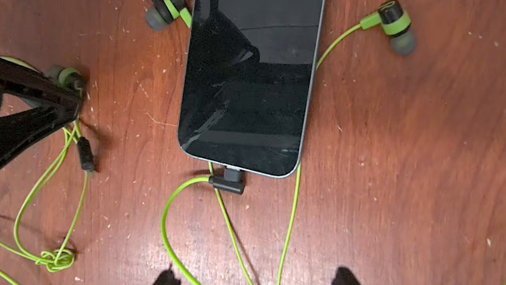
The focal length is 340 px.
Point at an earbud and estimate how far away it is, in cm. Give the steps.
Pixel: (392, 18)
Edge pixels: (377, 11), (409, 54)
Size in pixels = √((409 - 377)² + (54 - 11)²) = 54 px
Physical size ≈ 2.4 cm
Distance = focal length · physical size / size in pixels = 340 · 2.4 / 54 = 15.1 cm
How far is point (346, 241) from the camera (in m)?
0.175
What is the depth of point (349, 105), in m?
0.174
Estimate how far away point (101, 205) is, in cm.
21.1
